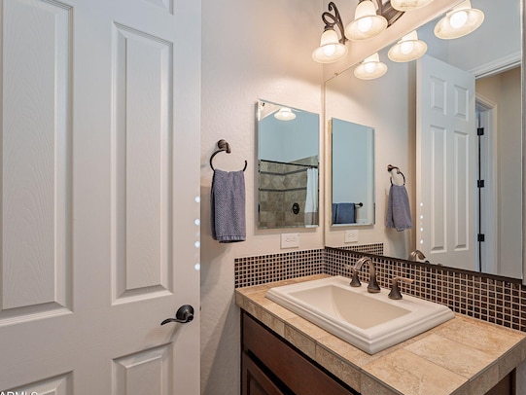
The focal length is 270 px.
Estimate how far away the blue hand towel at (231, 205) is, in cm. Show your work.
Edges: (227, 171), (229, 242)
Real size ≈ 32.5 cm
Size in pixels = √((229 − 227)² + (242 − 171)²) = 71 px
Distance from the camera = focal length × real size / size in pixels = 270 × 32.5 / 71 = 123.6 cm
